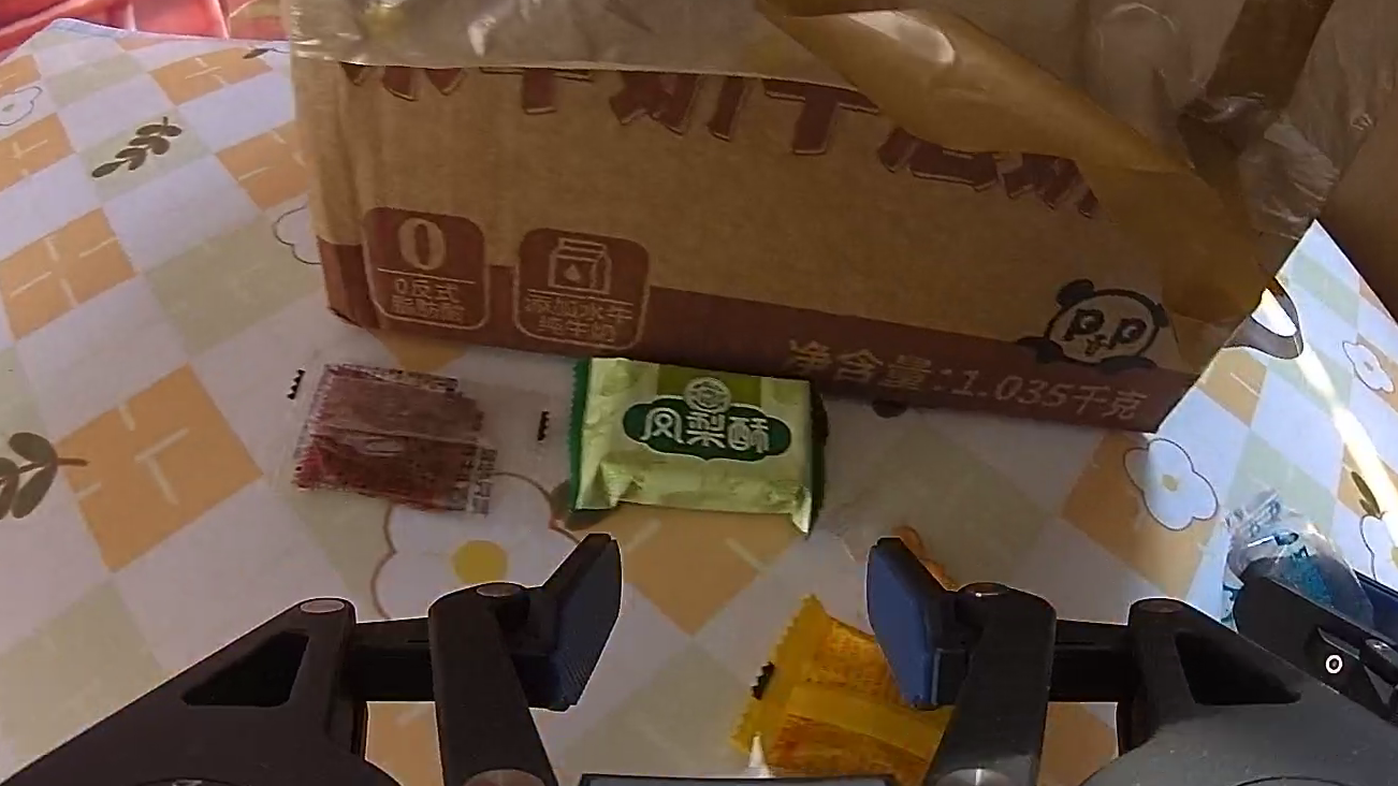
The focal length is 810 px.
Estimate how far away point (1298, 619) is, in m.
0.177
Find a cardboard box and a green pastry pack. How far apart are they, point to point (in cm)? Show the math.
Cardboard box: at (888, 18), depth ≈ 15.4 cm
Green pastry pack: at (655, 435), depth ≈ 22.1 cm
Difference across the image ≈ 10.6 cm
Depth difference = 22.1 − 15.4 = 6.7 cm
Straight-line distance = √(difference across the image² + depth difference²) = √(10.6² + 6.7²) = 12.5 cm
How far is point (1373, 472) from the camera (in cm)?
30.2
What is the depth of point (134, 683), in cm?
14.9
